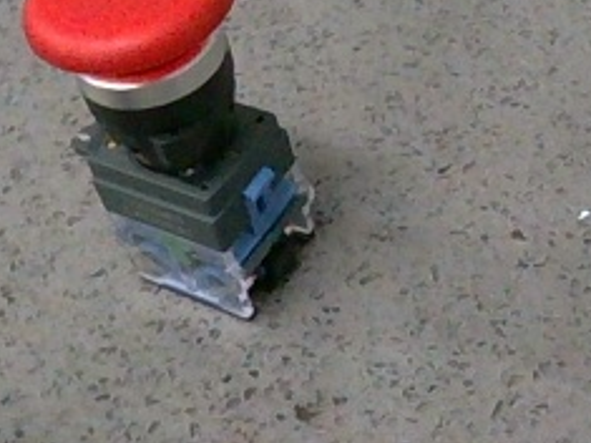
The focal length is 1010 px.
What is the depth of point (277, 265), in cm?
22.5
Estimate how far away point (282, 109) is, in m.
0.253
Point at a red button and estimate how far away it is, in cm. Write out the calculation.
Position in the image: (127, 6)
Edges: (26, 3), (230, 3)
Apparent span = 230 - 26 = 204 px
Actual span ≈ 3.5 cm
Distance from the camera = focal length * actual span / apparent span = 1010 * 3.5 / 204 = 17.3 cm
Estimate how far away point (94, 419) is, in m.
0.209
